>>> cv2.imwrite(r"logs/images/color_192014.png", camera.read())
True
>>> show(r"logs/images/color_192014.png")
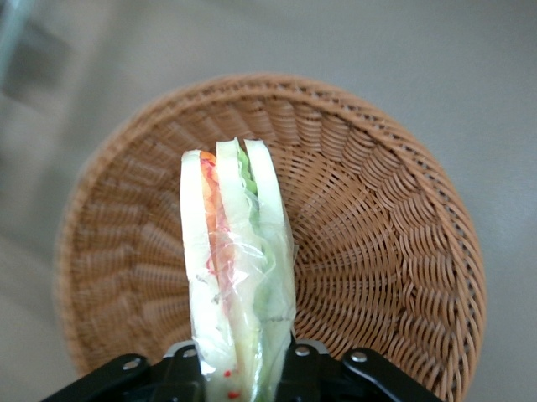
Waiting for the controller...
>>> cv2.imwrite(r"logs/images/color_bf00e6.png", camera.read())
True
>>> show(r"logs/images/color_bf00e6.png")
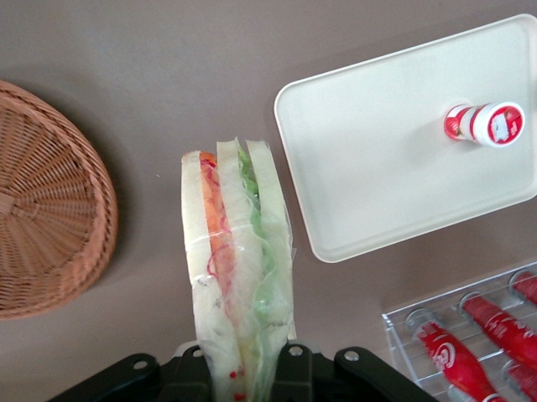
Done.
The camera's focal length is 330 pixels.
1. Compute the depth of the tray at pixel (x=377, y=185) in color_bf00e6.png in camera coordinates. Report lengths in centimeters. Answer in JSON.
{"estimate_cm": 47.2}
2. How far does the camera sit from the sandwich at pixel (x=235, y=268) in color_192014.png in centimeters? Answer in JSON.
{"estimate_cm": 12.1}
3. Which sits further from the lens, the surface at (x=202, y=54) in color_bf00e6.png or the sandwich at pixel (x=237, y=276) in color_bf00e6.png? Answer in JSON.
{"estimate": "surface at (x=202, y=54) in color_bf00e6.png"}
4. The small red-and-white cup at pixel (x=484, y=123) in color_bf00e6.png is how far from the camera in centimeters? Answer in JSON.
{"estimate_cm": 38.1}
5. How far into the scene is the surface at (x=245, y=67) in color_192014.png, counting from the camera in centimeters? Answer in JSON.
{"estimate_cm": 26.9}
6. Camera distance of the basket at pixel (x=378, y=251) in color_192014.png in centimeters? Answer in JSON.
{"estimate_cm": 24.4}
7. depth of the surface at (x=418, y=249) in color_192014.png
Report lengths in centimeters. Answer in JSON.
{"estimate_cm": 22.7}
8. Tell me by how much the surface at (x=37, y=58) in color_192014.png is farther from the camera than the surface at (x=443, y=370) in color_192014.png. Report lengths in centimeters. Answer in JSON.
{"estimate_cm": 9.2}
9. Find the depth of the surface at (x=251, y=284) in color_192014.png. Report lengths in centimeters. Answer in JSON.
{"estimate_cm": 11.9}
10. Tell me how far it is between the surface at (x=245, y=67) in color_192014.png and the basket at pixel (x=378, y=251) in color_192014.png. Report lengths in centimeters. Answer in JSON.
{"estimate_cm": 18.3}
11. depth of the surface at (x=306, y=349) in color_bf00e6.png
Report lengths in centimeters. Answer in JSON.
{"estimate_cm": 11.7}
